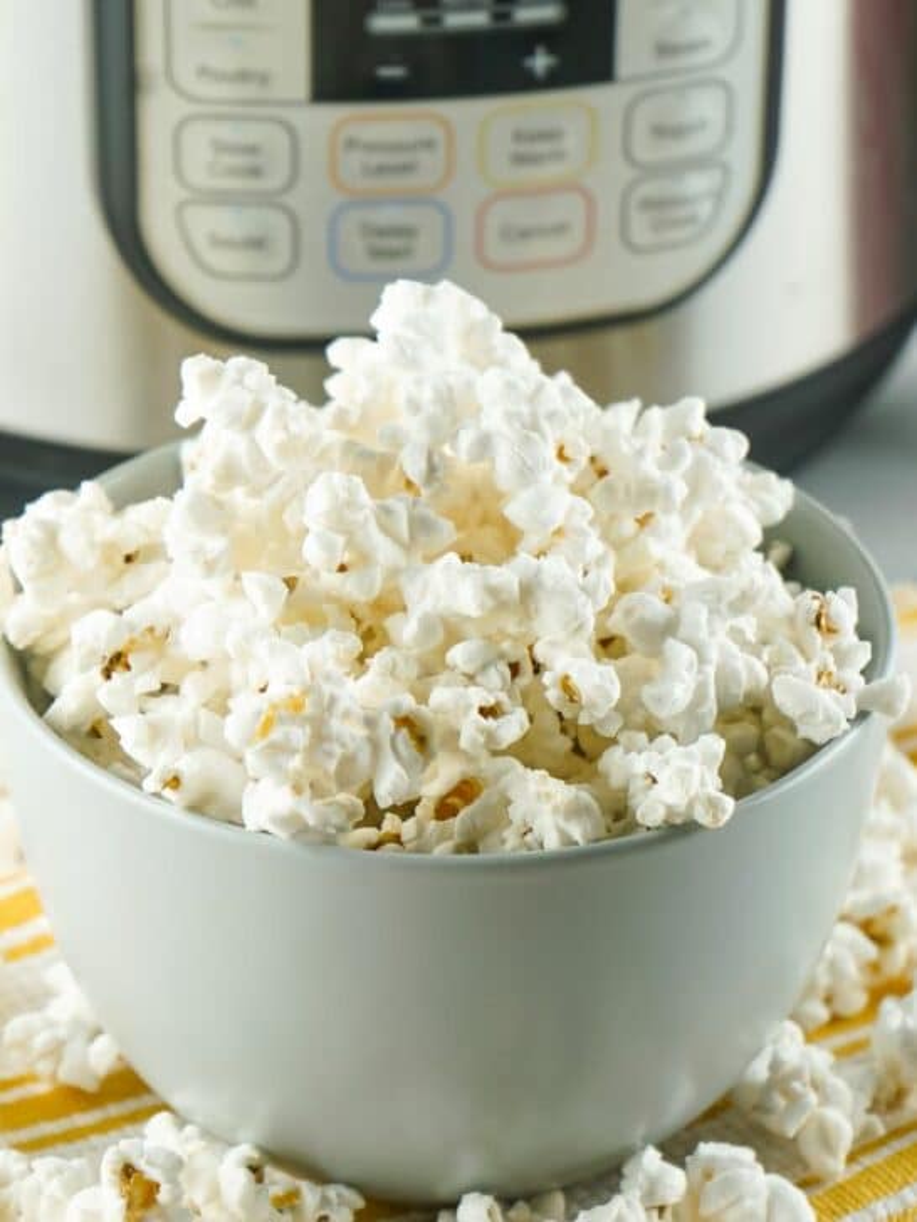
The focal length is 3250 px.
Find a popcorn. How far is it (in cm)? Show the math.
Location: (803, 1100)
Edges: (763, 1048), (847, 1155)
Size in the image = sqrt((847 - 763)^2 + (1155 - 1048)^2) = 136 px
Actual size ≈ 2.6 cm
Distance from the camera = focal length * actual size / size in the image = 3250 * 2.6 / 136 = 62.1 cm
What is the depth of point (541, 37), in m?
0.707
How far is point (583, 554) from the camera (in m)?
0.570
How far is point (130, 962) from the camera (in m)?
0.583
